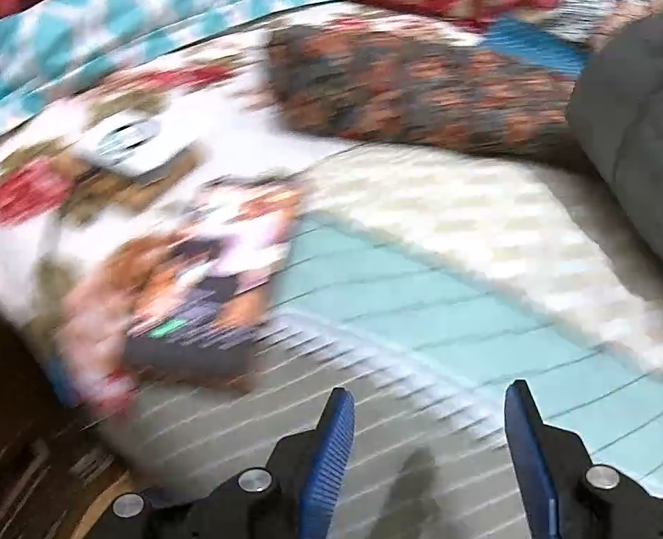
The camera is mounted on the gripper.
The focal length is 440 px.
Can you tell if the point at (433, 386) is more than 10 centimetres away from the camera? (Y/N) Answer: Y
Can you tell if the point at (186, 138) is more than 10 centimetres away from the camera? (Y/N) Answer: Y
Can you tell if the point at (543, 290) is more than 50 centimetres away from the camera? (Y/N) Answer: N
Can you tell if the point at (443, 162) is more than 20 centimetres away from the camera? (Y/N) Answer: Y
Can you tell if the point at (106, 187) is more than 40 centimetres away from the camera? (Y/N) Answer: N
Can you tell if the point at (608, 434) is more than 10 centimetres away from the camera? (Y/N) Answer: Y
